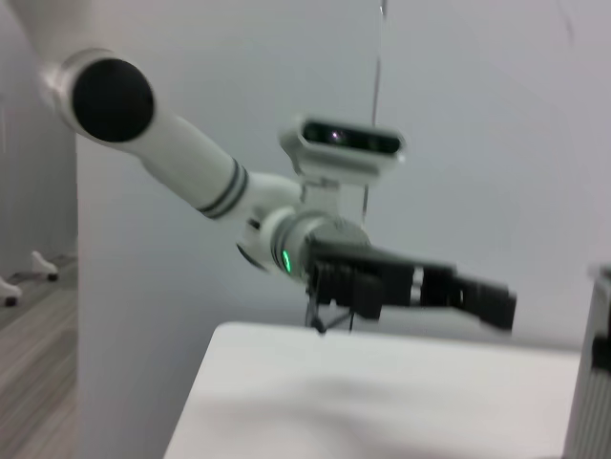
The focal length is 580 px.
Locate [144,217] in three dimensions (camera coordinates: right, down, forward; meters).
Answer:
(-0.229, -0.018, 0.794)

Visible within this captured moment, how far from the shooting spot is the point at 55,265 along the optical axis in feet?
10.769

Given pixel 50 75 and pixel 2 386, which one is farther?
pixel 2 386

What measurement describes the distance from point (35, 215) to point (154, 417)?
265.9cm

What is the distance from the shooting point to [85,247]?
0.808 metres

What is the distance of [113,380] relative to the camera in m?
0.856

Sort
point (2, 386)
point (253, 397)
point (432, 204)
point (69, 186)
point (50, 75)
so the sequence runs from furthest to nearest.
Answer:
point (69, 186), point (2, 386), point (432, 204), point (253, 397), point (50, 75)

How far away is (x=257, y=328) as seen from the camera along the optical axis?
2.606 ft

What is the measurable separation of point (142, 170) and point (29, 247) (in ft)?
9.030

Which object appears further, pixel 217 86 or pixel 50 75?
pixel 217 86

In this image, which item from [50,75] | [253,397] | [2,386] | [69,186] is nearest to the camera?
[50,75]

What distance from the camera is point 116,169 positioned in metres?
0.778

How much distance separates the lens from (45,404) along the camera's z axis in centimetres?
191.4

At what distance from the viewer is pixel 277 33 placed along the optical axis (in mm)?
727

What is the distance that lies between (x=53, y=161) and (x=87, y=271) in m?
2.645

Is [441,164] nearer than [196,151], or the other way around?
[196,151]

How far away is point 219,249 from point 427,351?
0.317 meters

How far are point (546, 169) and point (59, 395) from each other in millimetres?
1802

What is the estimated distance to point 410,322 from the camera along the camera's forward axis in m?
0.828

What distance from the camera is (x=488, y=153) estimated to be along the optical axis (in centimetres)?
76.2

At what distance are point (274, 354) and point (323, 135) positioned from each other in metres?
0.357

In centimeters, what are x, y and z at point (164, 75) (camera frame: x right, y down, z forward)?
(-18.9, -20.0, 74.5)

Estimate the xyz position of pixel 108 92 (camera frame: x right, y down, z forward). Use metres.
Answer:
(-0.142, -0.097, 0.408)
